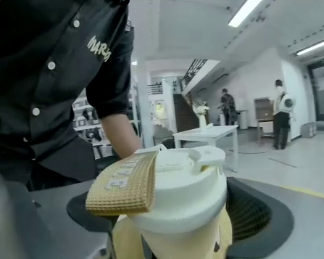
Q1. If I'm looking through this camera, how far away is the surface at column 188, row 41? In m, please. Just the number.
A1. 2.328

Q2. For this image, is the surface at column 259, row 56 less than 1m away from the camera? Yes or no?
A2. no

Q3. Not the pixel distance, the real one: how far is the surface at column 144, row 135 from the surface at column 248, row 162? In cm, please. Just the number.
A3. 242.1

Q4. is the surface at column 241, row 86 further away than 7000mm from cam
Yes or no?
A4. no

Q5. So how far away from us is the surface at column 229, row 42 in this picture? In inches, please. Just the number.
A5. 86.4

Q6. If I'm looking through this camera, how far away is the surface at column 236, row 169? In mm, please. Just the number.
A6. 1622

